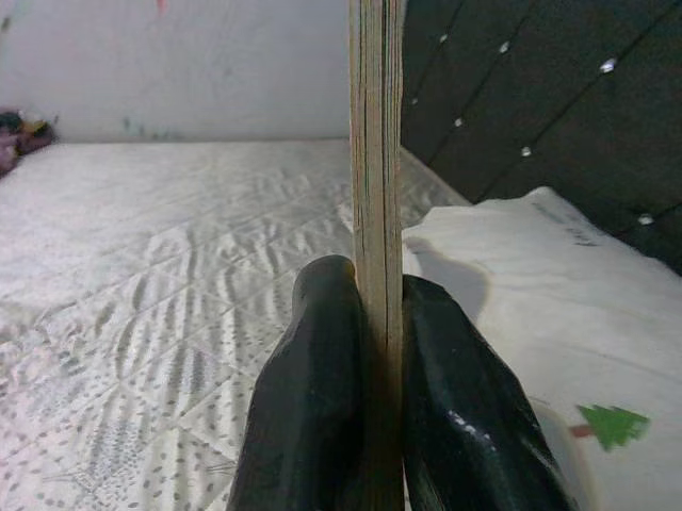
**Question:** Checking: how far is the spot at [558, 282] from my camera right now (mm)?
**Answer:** 497 millimeters

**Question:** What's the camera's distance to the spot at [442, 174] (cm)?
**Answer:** 116.7 centimeters

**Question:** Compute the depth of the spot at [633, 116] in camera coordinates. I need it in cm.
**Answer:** 63.3 centimeters

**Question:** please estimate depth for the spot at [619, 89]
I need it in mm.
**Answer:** 649 millimeters

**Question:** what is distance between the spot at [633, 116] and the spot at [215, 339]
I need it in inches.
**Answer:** 27.0 inches

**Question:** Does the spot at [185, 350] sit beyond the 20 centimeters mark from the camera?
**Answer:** yes

